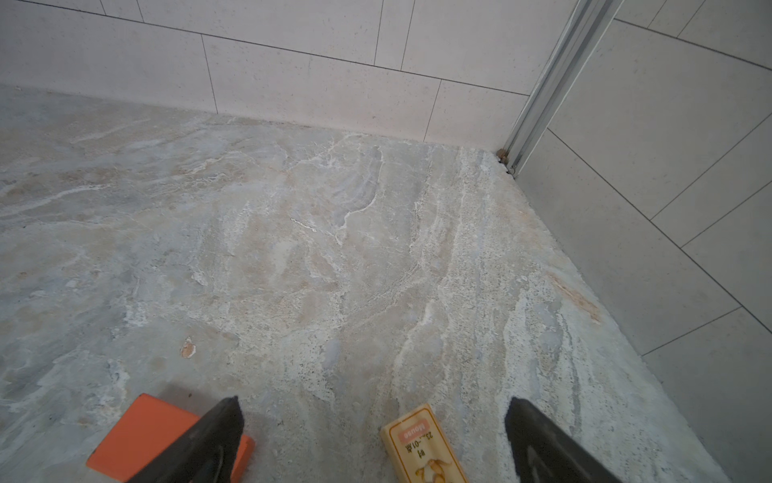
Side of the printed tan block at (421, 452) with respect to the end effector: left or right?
Going by the photo, right.

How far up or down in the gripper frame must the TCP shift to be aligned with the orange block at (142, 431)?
Just 1.4 inches down.

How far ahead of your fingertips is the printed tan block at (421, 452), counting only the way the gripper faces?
0.9 inches.

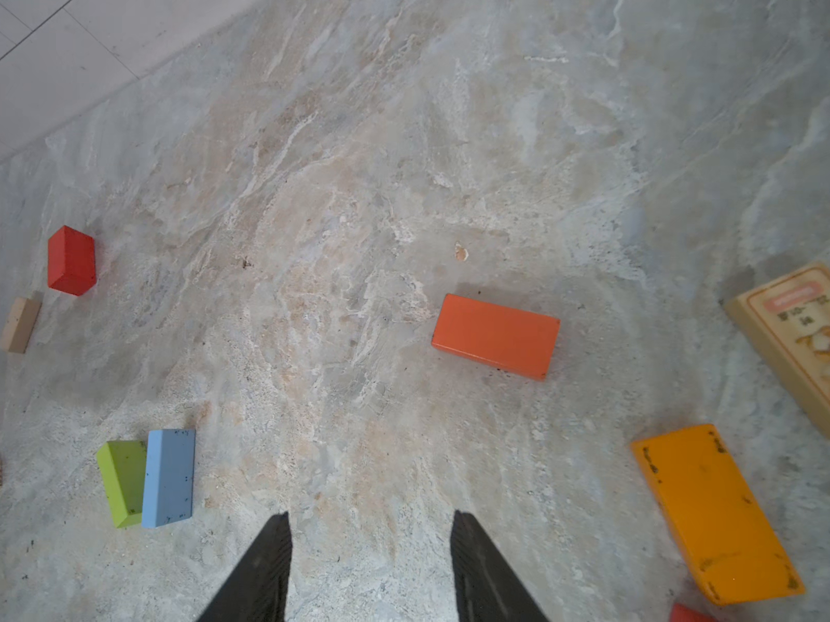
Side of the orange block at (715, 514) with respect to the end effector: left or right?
Going by the photo, right.

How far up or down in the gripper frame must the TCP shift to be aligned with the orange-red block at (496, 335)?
Just 0.2 inches up.

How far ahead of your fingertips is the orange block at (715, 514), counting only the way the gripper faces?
1.2 inches.

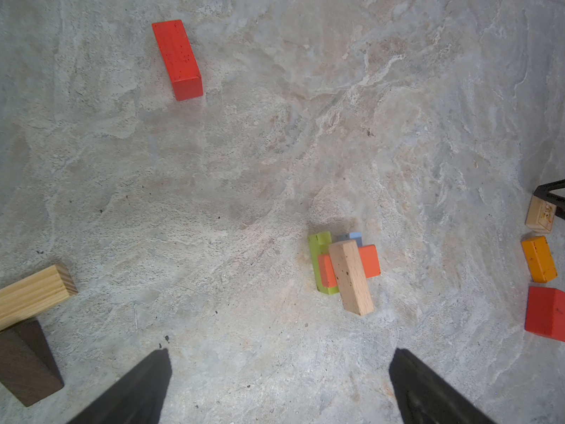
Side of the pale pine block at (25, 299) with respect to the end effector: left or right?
Going by the photo, left.

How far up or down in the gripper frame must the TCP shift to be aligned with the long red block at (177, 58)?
Just 4.7 inches up.

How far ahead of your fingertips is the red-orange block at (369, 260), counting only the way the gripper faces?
5.4 inches.

